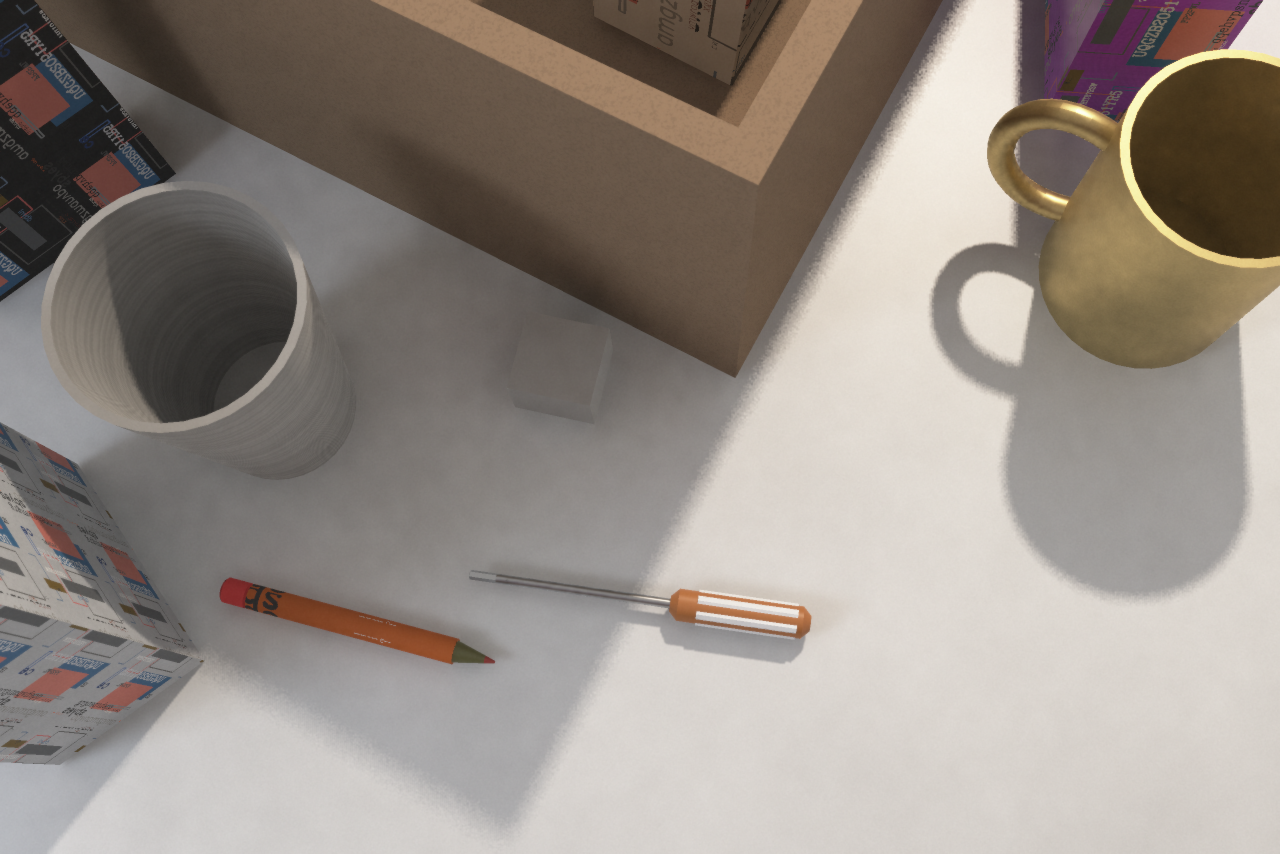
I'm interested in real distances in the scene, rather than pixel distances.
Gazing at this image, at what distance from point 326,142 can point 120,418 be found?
157 millimetres

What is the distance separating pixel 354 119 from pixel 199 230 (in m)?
0.068

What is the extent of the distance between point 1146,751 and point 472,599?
250 millimetres

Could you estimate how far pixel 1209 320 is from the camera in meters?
0.460

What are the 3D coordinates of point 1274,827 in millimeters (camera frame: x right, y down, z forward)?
(222, 140, 466)

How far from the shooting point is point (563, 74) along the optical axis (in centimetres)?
36.3

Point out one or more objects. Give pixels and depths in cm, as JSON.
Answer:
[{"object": "pen", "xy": [349, 622], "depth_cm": 48.6}, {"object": "cup", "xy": [199, 331], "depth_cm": 49.1}]

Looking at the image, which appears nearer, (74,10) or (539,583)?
(539,583)

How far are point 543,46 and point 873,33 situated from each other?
113 mm

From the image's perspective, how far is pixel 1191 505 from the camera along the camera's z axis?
19.57 inches

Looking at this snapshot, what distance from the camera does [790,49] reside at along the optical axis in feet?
1.190

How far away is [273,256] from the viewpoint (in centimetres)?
44.7

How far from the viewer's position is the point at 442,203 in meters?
0.505

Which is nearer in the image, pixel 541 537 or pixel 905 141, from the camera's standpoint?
pixel 541 537

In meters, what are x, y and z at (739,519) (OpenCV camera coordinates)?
(0.038, 0.035, 0.501)

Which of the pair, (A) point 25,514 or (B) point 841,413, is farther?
(B) point 841,413

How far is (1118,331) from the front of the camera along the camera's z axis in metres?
0.486

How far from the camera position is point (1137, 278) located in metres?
0.448
